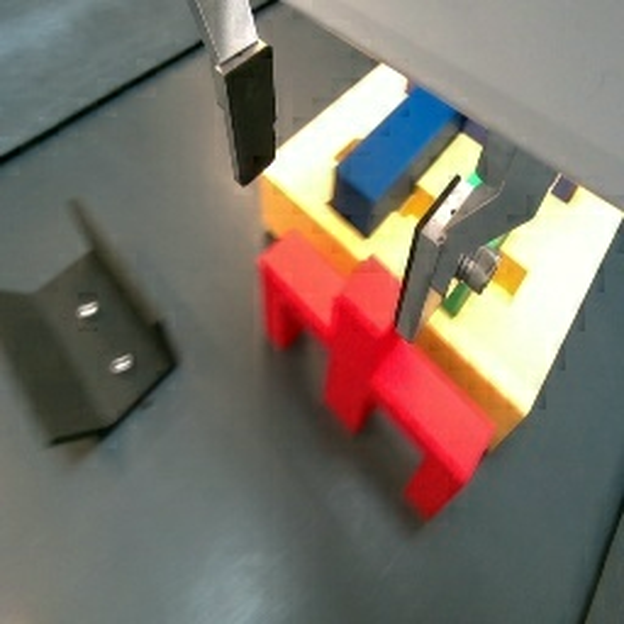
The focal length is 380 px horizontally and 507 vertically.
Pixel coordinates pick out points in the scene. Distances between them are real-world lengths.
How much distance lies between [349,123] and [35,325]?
27.8 centimetres

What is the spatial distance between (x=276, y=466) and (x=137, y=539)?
9.3 centimetres

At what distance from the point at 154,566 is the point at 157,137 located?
312 mm

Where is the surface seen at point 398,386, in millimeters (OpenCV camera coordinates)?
(52, 31, 212)

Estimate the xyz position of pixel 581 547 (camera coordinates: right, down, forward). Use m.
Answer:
(0.176, 0.113, 0.240)

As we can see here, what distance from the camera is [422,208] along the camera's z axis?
30.7cm

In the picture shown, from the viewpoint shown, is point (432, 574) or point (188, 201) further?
point (188, 201)

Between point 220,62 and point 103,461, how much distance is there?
210 mm

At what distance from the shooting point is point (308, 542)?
238 millimetres

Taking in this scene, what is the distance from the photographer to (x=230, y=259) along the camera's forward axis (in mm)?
332

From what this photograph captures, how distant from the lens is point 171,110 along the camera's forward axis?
419mm

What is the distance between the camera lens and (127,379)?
0.28 m

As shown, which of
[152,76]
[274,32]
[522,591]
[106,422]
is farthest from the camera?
[274,32]

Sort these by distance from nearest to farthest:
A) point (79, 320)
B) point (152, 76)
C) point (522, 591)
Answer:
1. point (522, 591)
2. point (79, 320)
3. point (152, 76)

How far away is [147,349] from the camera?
28.9cm

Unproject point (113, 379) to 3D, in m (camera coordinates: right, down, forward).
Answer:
(-0.140, 0.037, 0.276)

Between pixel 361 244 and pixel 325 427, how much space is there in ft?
0.33

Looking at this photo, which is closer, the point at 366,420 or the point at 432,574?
the point at 432,574

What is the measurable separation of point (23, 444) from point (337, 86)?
0.40m

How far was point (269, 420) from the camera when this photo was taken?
0.27 metres

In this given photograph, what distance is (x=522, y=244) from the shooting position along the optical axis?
27.7 centimetres

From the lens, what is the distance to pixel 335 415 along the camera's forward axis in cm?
27.4
